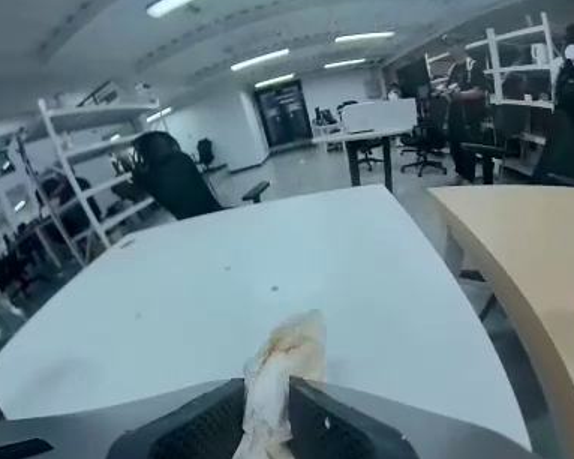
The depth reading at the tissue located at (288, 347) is 10.5 cm.
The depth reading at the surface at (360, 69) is 515.1 cm.
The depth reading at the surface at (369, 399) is 12.6 cm.
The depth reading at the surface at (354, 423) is 5.7 cm.
